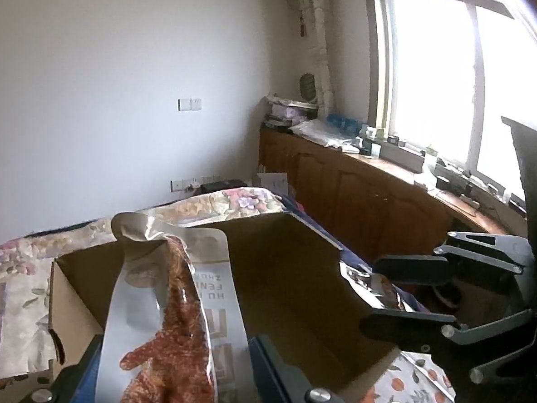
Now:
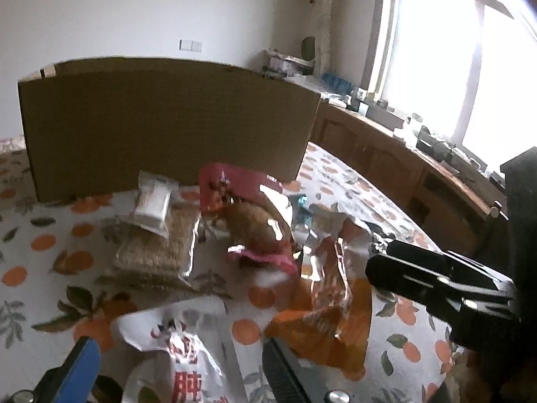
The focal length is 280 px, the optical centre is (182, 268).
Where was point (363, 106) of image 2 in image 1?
[375, 147]
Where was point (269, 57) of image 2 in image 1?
[270, 104]
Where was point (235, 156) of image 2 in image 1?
out of view
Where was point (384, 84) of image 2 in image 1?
[391, 115]
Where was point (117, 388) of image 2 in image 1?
out of view
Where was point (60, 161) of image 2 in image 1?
out of view
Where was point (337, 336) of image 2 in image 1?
out of view
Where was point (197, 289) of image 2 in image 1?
out of view
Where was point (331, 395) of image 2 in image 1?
on the gripper
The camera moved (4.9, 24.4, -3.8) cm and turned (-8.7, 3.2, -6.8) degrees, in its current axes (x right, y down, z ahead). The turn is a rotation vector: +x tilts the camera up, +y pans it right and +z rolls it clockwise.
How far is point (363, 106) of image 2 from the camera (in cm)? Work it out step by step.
Same point in image 1: (375, 147)
Lens distortion: too large to triangulate
Depth ≈ 129.8 cm
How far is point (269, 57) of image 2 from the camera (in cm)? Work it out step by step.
Same point in image 1: (270, 104)
Lens distortion: too large to triangulate
Depth ≈ 167.7 cm
